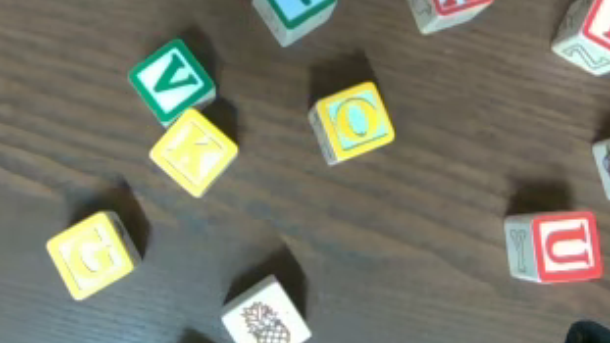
Please estimate how far pixel (279, 65) lies from pixel (83, 245). Report lengths in centimeters. Roughly is fine. Spell it out.
Thirteen centimetres
What is the distance between the camera and pixel (106, 302)? Report lengths in centimeters. Roughly is fine. Spell it out.
Thirty-one centimetres
What depth does the camera see pixel (26, 24) at? Report lengths in centimeters. Roughly is fine. Spell it out.
Thirty-one centimetres
Give me the depth of pixel (279, 65). Report lengths in centimeters. Roughly is fine. Spell it out.
Thirty-three centimetres
